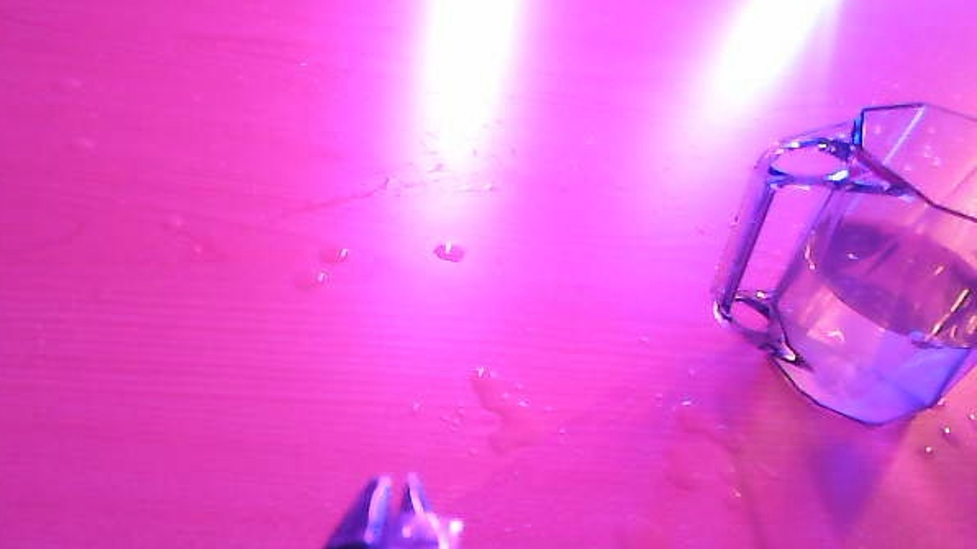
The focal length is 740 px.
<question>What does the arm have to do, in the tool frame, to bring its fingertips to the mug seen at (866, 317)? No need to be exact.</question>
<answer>You'd move 0.15 m right, 0.08 m down and 0.14 m forward.</answer>
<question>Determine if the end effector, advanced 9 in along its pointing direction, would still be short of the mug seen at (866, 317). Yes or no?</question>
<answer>No.</answer>
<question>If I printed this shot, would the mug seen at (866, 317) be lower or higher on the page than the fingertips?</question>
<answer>In the shot, the mug seen at (866, 317) appears higher than the fingertips.</answer>
